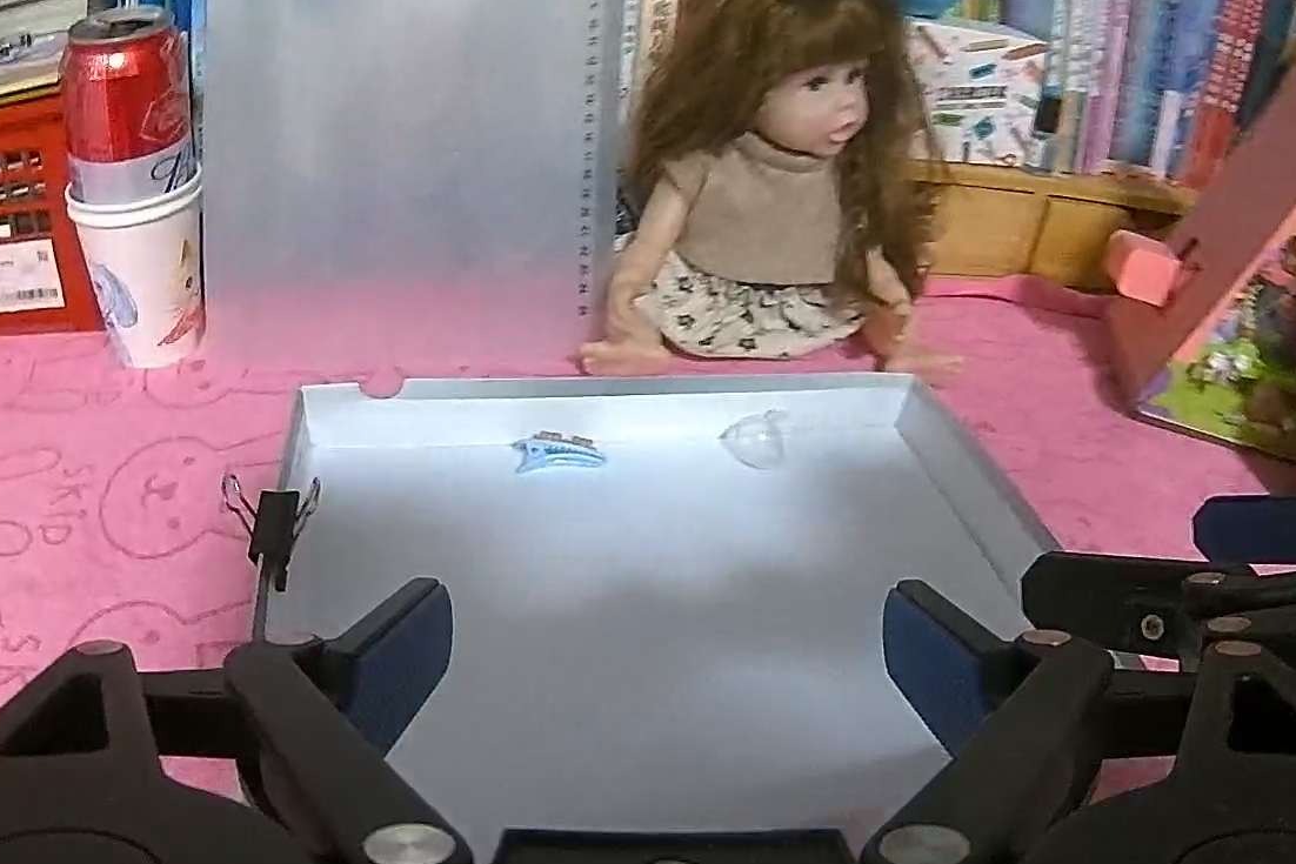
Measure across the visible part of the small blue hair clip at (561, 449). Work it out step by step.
Real size ≈ 3.5 cm
Endpoints: (518, 453), (597, 446)
Size in the image = √((597 − 518)² + (453 − 446)²) = 79 px
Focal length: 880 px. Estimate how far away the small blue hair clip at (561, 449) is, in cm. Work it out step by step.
Distance = focal length × real size / size in the image = 880 × 3.5 / 79 = 39.0 cm
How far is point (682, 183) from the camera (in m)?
0.476
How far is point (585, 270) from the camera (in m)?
0.472
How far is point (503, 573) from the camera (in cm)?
33.2
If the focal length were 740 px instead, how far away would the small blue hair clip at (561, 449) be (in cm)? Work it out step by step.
Distance = focal length × real size / size in the image = 740 × 3.5 / 79 = 32.8 cm
